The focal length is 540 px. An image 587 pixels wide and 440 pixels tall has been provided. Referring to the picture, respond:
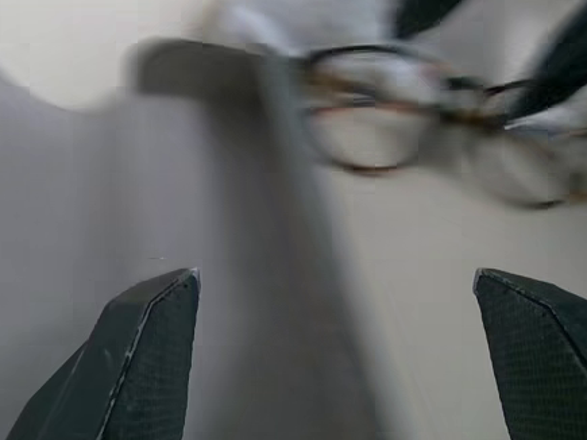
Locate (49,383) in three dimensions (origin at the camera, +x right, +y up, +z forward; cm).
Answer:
(-3.1, -2.1, 6.5)

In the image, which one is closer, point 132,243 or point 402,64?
point 132,243

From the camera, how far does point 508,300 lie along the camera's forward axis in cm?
9.1

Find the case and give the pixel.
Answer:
(60, 317)

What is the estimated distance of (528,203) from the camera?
0.204 meters

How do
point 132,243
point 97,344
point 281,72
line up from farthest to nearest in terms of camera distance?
point 281,72 > point 132,243 > point 97,344

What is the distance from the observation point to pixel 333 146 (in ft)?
0.674

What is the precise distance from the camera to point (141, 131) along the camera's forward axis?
0.192 metres

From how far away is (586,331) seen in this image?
7.2cm

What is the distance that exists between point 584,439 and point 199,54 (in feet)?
0.580

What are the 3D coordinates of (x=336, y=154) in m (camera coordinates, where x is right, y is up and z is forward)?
(0.016, 0.024, 0.203)

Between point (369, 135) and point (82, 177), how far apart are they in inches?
4.23

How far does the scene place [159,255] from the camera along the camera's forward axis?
16.1 cm

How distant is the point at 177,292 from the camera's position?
8.8 centimetres

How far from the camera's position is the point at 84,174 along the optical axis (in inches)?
6.94

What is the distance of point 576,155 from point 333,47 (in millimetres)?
111

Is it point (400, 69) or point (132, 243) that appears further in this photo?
point (400, 69)

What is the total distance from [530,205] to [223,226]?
117mm
